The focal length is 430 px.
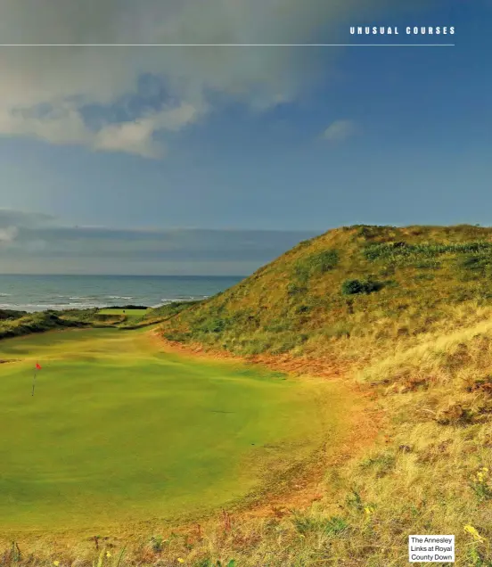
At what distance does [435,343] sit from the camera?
57.1ft

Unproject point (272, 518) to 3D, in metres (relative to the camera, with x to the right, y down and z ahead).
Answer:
(0.42, 3.79, 6.93)

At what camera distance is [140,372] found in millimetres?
17531

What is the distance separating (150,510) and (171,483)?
973 mm

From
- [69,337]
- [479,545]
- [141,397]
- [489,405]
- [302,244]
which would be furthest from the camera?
[302,244]

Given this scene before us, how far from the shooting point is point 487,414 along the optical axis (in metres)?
11.0

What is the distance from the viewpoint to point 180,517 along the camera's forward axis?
23.1ft

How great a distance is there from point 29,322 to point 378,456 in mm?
37019

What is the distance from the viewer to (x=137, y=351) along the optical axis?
2784cm

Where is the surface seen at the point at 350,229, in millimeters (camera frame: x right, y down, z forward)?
(9871, -5083, 40500)

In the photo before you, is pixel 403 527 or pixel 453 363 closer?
pixel 403 527

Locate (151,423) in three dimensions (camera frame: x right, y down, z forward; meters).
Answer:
(-2.51, 3.71, 11.34)

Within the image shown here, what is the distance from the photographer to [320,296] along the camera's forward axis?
29672 mm

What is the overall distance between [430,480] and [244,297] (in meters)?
27.4

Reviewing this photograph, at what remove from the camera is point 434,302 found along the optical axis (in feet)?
82.1

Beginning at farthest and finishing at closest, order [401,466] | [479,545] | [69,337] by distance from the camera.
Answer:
1. [69,337]
2. [401,466]
3. [479,545]

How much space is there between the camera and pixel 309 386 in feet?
53.8

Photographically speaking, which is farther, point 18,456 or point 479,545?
point 18,456

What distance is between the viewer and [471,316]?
72.5 ft

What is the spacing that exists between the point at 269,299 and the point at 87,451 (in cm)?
2326

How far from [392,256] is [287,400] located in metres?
22.6

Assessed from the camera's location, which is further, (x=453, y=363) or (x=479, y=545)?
(x=453, y=363)

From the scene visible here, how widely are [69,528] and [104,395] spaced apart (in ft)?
24.3
